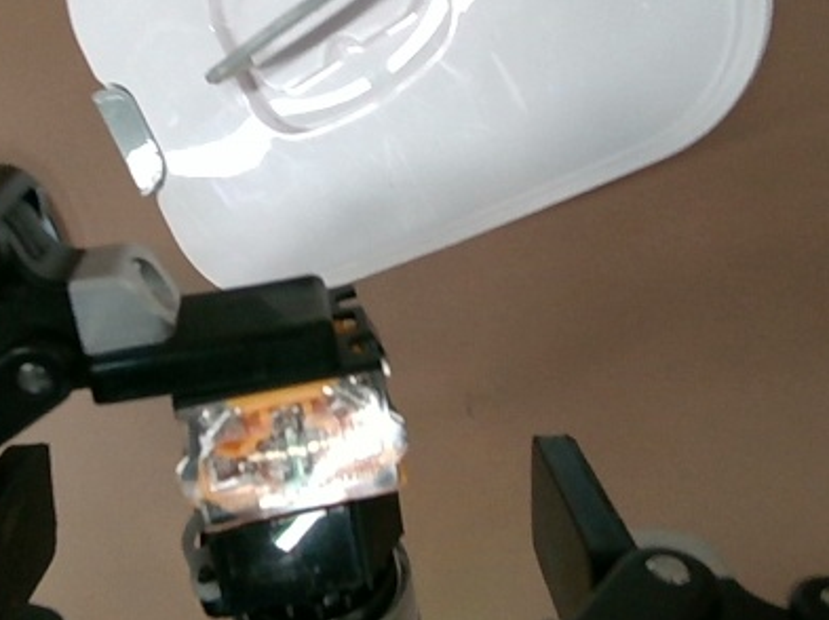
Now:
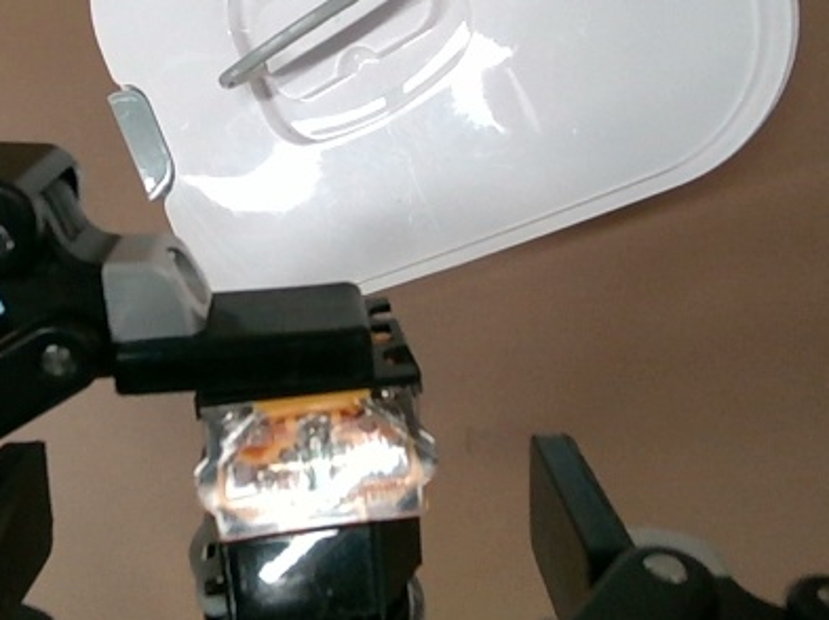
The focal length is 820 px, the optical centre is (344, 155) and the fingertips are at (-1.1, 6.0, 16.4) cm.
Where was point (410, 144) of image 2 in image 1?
[398, 129]
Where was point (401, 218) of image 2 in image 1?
[394, 201]
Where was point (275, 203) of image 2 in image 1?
[267, 193]
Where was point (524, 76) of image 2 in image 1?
[507, 58]
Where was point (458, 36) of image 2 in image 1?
[441, 22]
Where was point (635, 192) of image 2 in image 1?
[623, 165]
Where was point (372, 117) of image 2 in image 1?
[359, 104]
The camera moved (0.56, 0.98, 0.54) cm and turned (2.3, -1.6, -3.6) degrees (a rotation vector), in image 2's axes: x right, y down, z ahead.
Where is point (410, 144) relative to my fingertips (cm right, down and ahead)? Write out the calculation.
Same point in image 1: (398, 129)
Lens distortion: small
Corrected for the turn = (398, 129) rotated by (-2.3, 1.6, 3.6) degrees = (422, 166)
Shift in y = 166 - 144 = 22 px
Pixels from centre = 166 - 155 = 11 px
Depth = (focal length * move down - pixels from centre * move ahead) / shift = (820 * 0.98 - 11 * 0.54) / 22 = (803.6 - 5.94) / 22 = 797.66 / 22 = 36.3 cm
Right of the camera = (x - centre x) * depth / focal length = (410 - 344) * 36.3 / 820 = 2.9 cm
Down from the camera = (y - centre y) * depth / focal length = (144 - 155) * 36.3 / 820 = -0.5 cm
From the fingertips = (right, down, depth) - fingertips = (2.9, -0.5, 36.3) - (-1.1, 6.0, 16.4) = (4.0, -6.5, 19.9) cm
Between the fingers? no
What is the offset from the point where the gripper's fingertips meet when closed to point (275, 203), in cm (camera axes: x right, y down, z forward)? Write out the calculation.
Same point in image 1: (267, 193)
Lens distortion: small
Corrected for the turn = (267, 193) rotated by (-2.3, 1.6, 3.6) degrees = (287, 222)
Shift in y = 222 - 203 = 19 px
Pixels from centre = 222 - 155 = 67 px
Depth = (focal length * move down - pixels from centre * move ahead) / shift = (820 * 0.98 - 67 * 0.54) / 19 = (803.6 - 36.18) / 19 = 767.42 / 19 = 40.4 cm
Right of the camera = (x - centre x) * depth / focal length = (275 - 344) * 40.4 / 820 = -3.4 cm
Down from the camera = (y - centre y) * depth / focal length = (203 - 155) * 40.4 / 820 = 2.4 cm
From the fingertips = (right, down, depth) - fingertips = (-3.4, 2.4, 40.4) - (-1.1, 6.0, 16.4) = (-2.3, -3.6, 24.0) cm
Between the fingers? no
